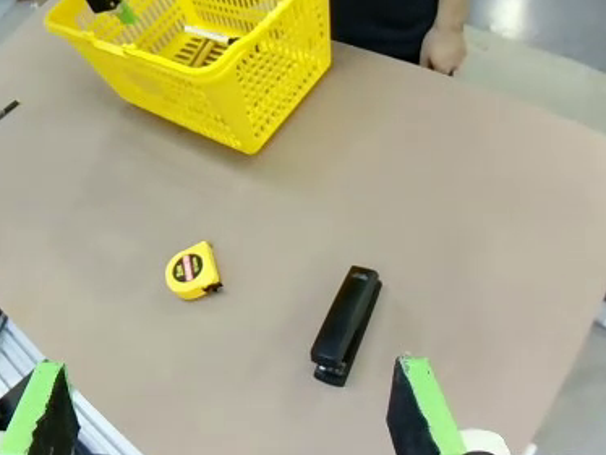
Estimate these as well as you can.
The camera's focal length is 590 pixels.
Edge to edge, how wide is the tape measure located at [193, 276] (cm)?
5.8 cm.
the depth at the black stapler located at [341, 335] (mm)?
543 mm.
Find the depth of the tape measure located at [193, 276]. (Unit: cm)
66.0 cm.
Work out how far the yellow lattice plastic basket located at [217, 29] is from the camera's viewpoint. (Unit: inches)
36.8 in.
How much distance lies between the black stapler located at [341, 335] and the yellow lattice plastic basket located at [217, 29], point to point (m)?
0.573 m.
